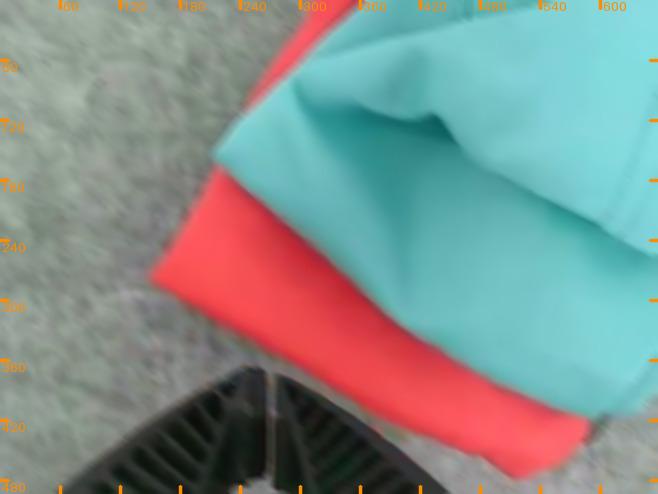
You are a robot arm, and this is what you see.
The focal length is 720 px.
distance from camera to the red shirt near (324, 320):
229 mm
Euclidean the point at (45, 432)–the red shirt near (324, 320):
104 mm
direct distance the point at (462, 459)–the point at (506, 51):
159 mm
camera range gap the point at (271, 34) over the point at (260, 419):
145 mm
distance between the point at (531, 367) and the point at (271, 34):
152 mm
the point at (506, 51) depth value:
208 mm
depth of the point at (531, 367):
212 mm
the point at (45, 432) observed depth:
244 mm
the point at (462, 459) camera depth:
285 mm
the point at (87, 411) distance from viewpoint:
248 mm
